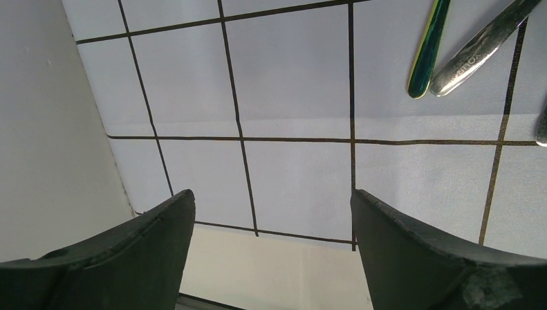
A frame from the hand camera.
- distance from camera to the spot at (x=414, y=87) (cm): 16.9
- closer one (the spot at (x=308, y=98), the spot at (x=213, y=203)): spot at (x=308, y=98)
- straight-line distance the spot at (x=72, y=190) to the spot at (x=414, y=87) (cm): 32.4
- closer one (the spot at (x=72, y=190), the spot at (x=373, y=257)): spot at (x=373, y=257)
- sensor-to-spot at (x=437, y=81) distance (cm): 16.4
- distance from camera to the spot at (x=454, y=245) (cm): 7.6
- the spot at (x=373, y=257) distance from the spot at (x=437, y=81) (cm): 10.8
